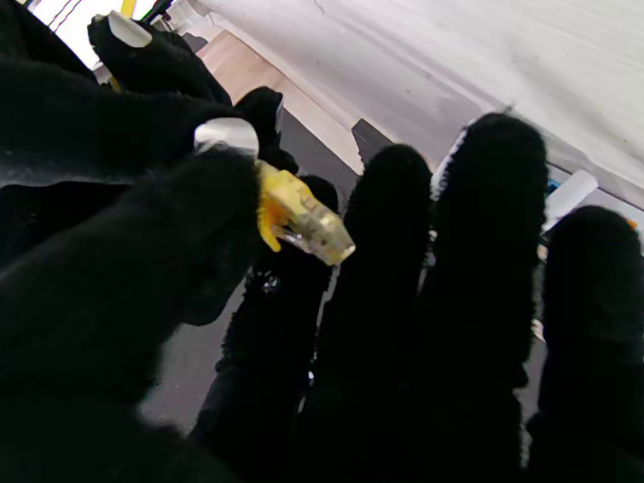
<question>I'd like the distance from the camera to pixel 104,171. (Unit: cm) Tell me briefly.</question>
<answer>Roughly 10.1 centimetres from the viewpoint.</answer>
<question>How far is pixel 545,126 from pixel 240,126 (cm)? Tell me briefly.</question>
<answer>My estimate is 21.0 centimetres.</answer>
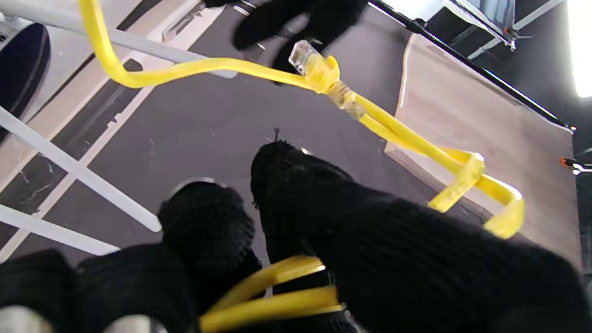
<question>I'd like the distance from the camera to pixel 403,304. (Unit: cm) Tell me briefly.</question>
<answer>Roughly 5.8 centimetres from the viewpoint.</answer>
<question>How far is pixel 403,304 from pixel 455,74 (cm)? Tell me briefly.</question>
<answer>My estimate is 114.2 centimetres.</answer>
